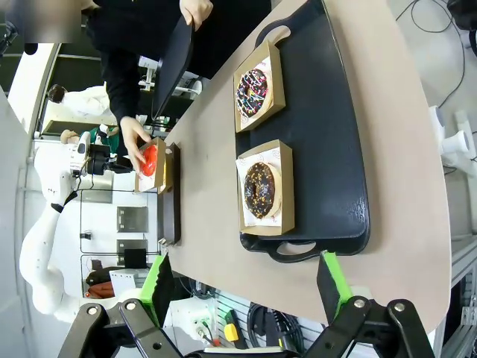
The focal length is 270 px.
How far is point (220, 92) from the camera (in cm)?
69.8
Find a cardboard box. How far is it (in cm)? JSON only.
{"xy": [267, 50], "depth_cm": 44.4}
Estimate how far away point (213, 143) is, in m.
0.717
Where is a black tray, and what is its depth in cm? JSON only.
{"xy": [315, 124], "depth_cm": 38.2}
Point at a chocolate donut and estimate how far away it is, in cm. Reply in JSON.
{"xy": [250, 95], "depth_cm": 47.8}
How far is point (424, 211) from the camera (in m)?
0.236
